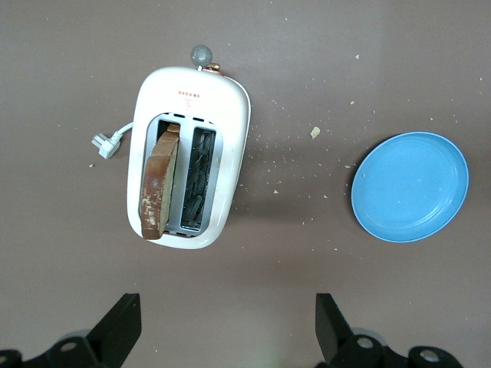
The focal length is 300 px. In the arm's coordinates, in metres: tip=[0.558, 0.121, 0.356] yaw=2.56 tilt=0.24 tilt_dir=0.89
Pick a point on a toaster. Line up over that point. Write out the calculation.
Toaster: pixel (192, 165)
Where the gripper would land: (246, 155)
Offset right in the picture ≈ -0.062 m
Offset up in the picture ≈ 0.020 m (measured in the arm's xy plane; from this camera angle, the point appears below the landing spot)
Picture right, in the arm's axes = (cos(yaw), sin(yaw)) = (cos(2.56), sin(2.56)) = (-0.836, 0.549)
Picture up, in the arm's axes = (-sin(yaw), cos(yaw)) = (-0.549, -0.836)
Move = offset right × picture right + offset up × picture up = -0.062 × (-0.836, 0.549) + 0.020 × (-0.549, -0.836) = (0.041, -0.051) m
Goal = tip + move = (0.558, 0.121) + (0.041, -0.051) = (0.599, 0.070) m
Length of the move = √(0.041² + (-0.051)²) = 0.065 m
Already lined up (within 0.02 m)? 0.065 ≥ 0.02, so no
